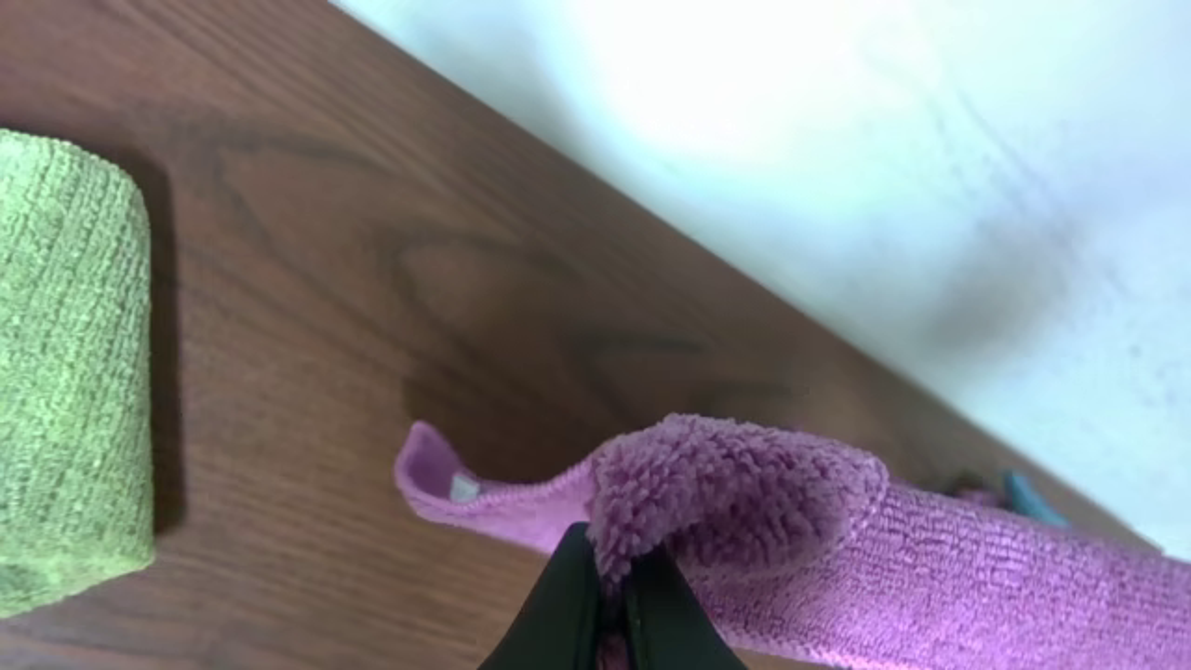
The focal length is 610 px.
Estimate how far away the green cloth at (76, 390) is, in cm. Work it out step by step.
Actual size ≈ 14.8 cm
Edges: (76, 147), (76, 592)
Size in the image = 592 − 147 = 445 px
Distance from the camera = focal length × actual size / size in the image = 610 × 14.8 / 445 = 20.3 cm
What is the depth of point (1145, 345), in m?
0.440
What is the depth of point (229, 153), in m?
0.258
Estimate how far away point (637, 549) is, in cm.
8.0
